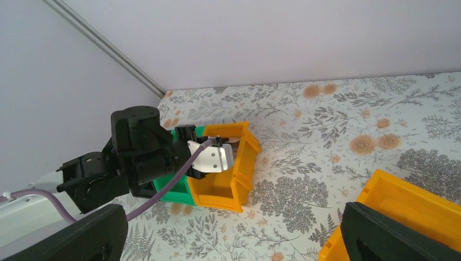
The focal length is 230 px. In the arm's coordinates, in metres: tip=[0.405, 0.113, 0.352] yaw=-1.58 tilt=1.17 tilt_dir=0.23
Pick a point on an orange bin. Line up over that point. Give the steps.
Orange bin: at (223, 190)
Where the gripper would land: below the picture
Error right in the picture ~ -0.230 m
Error up in the picture ~ 0.194 m
Picture right, in the arm's axes = (cos(yaw), sin(yaw)) = (cos(-1.58), sin(-1.58)) = (-0.009, -1.000)
Picture up, in the arm's axes = (-sin(yaw), cos(yaw)) = (1.000, -0.009)
Move = error right * picture right + error up * picture up = -0.230 * (-0.009, -1.000) + 0.194 * (1.000, -0.009) = (0.196, 0.228) m
Target = tip + move = (0.405, 0.113) + (0.196, 0.228) = (0.601, 0.341) m
Length of the move = sqrt(0.196**2 + 0.228**2) = 0.301 m
Lined up before moving (within 0.02 m)? 0.301 >= 0.02, so no
